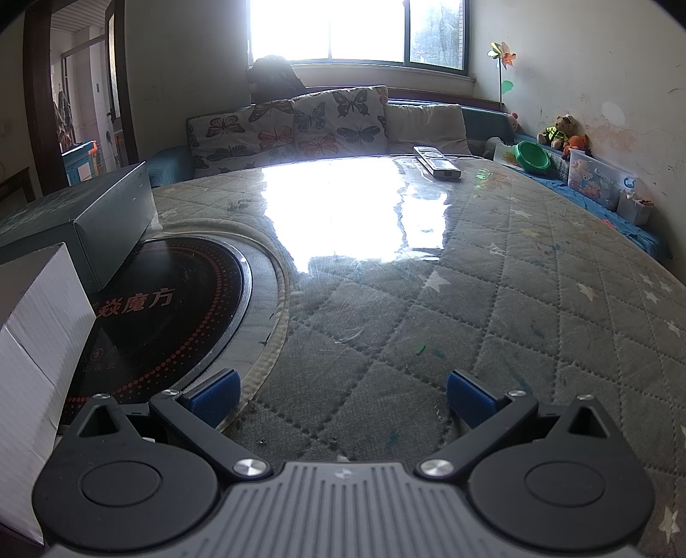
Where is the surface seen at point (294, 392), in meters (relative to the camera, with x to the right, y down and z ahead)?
(-0.023, 0.048, 0.152)

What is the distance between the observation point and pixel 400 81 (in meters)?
2.271

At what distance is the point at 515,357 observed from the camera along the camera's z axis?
0.163 metres

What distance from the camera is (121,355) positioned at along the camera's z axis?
0.172 m

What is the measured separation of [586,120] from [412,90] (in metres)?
1.372

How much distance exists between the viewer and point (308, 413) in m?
0.142

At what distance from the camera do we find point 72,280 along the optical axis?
0.162 m

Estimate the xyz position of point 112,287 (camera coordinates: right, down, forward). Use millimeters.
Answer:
(-207, -7, 235)

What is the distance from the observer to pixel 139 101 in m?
1.411

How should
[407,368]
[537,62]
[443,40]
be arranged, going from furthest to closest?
[443,40]
[537,62]
[407,368]

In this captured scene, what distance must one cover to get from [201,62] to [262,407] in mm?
2094

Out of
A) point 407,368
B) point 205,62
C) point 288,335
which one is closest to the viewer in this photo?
point 407,368

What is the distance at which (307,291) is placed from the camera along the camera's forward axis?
0.714 feet

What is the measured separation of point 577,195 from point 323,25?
7.584 feet

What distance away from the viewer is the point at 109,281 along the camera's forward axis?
9.50 inches

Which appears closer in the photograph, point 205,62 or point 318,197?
point 318,197

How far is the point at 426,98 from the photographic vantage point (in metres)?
2.124

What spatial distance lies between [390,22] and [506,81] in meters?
1.138

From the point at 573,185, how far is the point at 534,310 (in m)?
1.946

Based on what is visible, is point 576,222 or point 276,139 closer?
point 576,222

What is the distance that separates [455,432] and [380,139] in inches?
73.17

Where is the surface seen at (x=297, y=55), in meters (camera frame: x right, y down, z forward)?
(-0.354, -1.957, 2.048)
